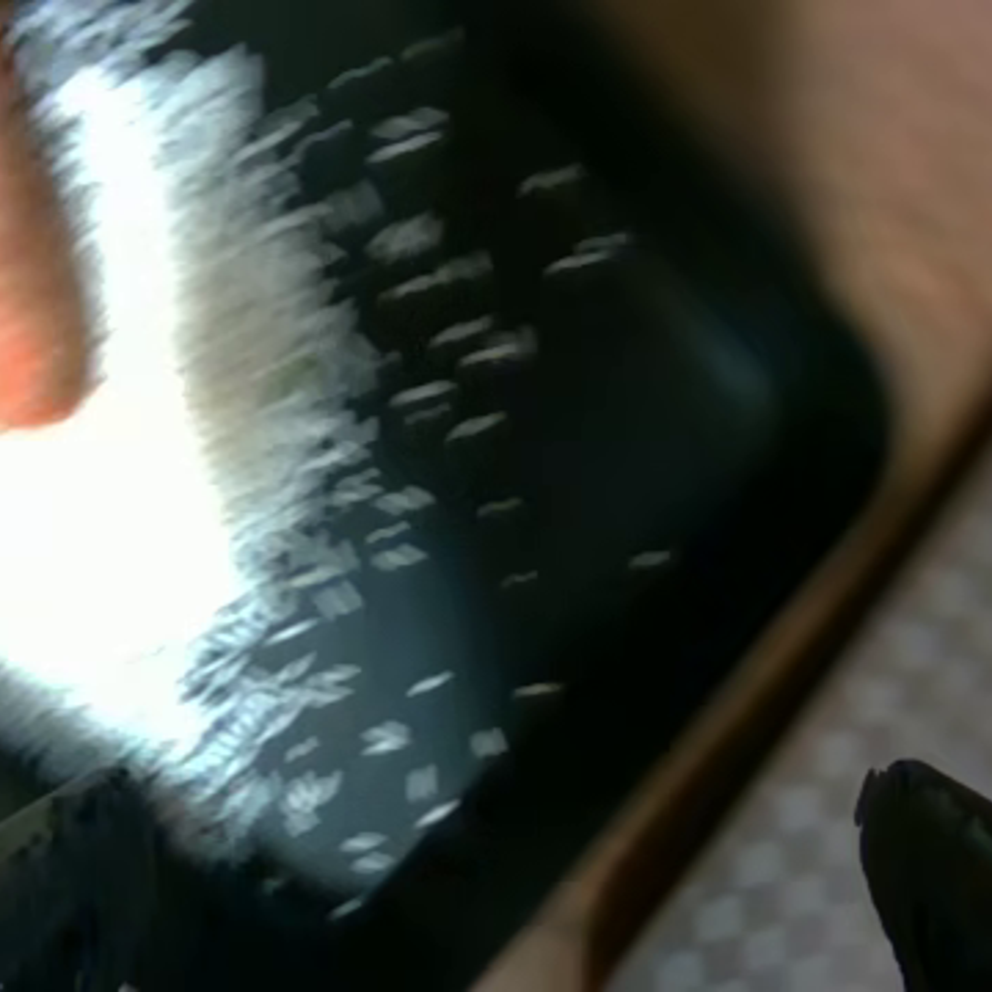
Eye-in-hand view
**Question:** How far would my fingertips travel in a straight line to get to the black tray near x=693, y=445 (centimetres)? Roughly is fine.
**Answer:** 14 centimetres.

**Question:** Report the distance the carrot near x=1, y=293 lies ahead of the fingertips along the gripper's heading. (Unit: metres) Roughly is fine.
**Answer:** 0.08 metres.

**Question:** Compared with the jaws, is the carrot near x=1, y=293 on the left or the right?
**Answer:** Left.

